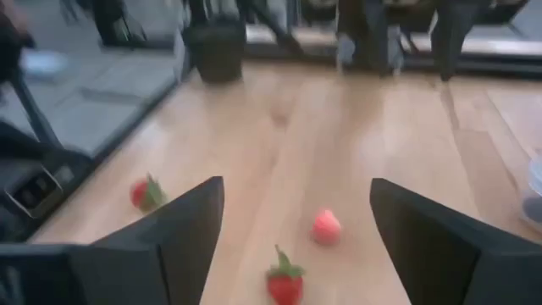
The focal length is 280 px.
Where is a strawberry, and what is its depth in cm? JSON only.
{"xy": [284, 280], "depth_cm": 23.0}
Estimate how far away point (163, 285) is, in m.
0.063
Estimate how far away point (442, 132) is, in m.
0.398
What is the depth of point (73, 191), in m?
0.349
